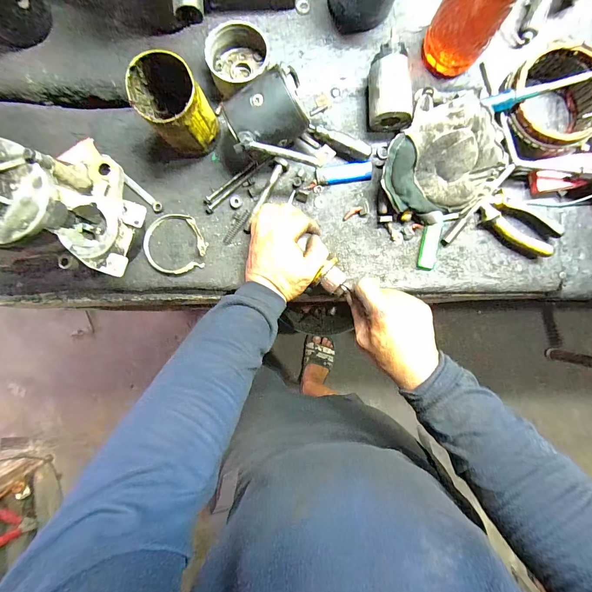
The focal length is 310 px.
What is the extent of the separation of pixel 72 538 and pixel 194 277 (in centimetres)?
31.3

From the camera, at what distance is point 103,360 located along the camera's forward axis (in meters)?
1.140

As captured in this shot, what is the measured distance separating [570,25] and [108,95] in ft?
2.148

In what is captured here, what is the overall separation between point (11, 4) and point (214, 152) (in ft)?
0.938

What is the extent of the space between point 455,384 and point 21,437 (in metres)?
1.392

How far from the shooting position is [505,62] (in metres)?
0.440

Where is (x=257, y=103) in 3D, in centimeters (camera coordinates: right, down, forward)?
(-4.4, -22.3, 36.1)

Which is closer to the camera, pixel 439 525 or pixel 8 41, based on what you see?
pixel 439 525

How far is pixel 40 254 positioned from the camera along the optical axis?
1.049 ft

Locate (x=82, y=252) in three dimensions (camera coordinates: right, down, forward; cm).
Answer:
(-18.8, -3.8, 27.4)

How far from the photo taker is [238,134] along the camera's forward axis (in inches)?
14.72

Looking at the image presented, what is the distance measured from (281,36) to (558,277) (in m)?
0.516

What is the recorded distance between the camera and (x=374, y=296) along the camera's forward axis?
348mm

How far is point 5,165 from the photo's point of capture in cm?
25.8

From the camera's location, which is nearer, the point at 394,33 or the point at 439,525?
the point at 439,525

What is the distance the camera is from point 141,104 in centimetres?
36.1

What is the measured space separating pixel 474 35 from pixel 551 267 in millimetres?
317

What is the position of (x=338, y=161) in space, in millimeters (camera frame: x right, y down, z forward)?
(60, -190, 442)

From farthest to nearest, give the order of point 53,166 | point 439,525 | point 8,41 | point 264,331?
point 8,41 → point 264,331 → point 53,166 → point 439,525

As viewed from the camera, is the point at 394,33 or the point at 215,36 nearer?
the point at 215,36

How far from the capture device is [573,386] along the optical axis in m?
1.232

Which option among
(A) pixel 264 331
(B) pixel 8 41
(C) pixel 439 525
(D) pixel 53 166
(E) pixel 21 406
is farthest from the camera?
(E) pixel 21 406

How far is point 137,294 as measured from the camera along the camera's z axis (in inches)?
18.24
